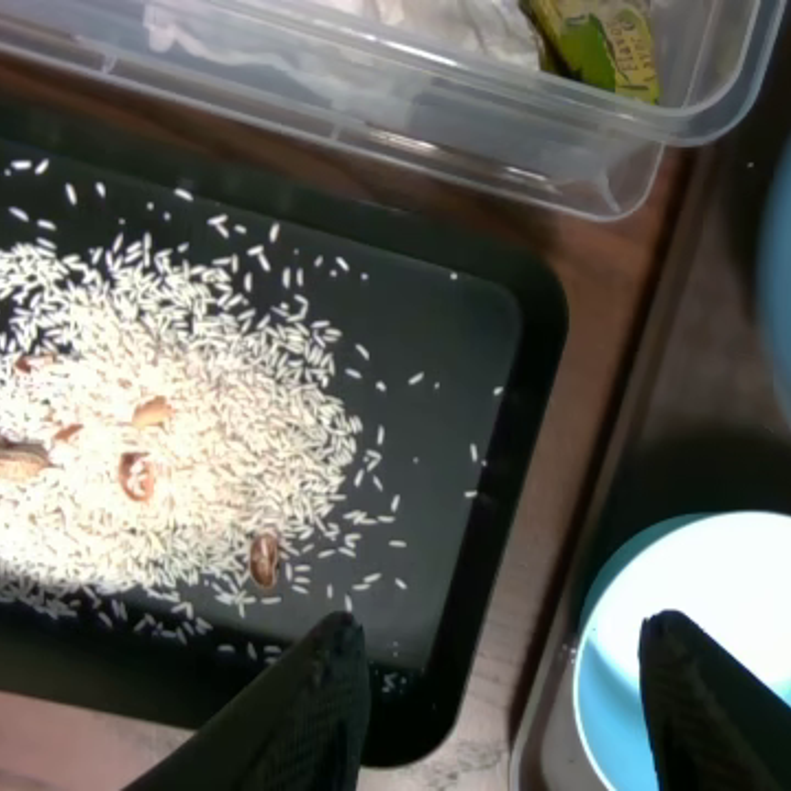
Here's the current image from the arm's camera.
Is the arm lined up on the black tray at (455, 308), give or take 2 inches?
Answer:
Yes.
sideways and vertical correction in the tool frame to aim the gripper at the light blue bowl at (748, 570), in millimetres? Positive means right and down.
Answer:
(102, 119)
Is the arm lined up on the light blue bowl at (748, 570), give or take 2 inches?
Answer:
No.
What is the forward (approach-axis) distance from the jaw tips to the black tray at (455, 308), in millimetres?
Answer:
193
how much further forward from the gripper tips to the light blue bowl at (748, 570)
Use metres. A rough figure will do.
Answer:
0.16
